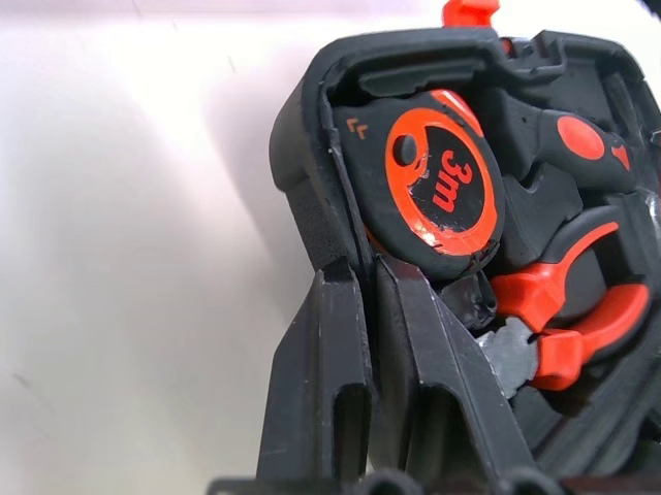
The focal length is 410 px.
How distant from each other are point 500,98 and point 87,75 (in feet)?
0.48

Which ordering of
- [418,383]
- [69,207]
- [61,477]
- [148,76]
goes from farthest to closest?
[148,76] > [69,207] > [61,477] > [418,383]

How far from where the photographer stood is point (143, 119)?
0.450 ft

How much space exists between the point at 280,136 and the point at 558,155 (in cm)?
11.5

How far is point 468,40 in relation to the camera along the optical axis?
13.4cm

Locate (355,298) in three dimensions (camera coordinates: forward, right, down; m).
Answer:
(0.076, 0.005, 0.009)

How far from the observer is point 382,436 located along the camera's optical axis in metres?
0.08

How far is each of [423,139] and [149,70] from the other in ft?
0.34

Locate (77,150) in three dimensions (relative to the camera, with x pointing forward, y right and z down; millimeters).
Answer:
(125, -78, -31)

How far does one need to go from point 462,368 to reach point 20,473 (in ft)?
0.32

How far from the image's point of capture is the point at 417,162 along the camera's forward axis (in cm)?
11.4

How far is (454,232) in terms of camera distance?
11.7 centimetres

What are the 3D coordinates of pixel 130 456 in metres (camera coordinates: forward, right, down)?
(0.100, -0.049, 0.051)

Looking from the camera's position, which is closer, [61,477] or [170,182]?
[61,477]

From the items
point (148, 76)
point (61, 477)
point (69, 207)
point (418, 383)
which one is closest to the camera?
point (418, 383)

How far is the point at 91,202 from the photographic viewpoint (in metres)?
0.12

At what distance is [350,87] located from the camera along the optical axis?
0.11 meters

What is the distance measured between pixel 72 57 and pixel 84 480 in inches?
5.15

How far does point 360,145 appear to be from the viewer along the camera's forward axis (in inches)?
4.13

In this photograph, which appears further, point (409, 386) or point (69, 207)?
point (69, 207)

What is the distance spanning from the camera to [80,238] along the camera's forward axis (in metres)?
0.12

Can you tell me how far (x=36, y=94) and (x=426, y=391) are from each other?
0.473 feet

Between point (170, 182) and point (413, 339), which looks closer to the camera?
point (413, 339)
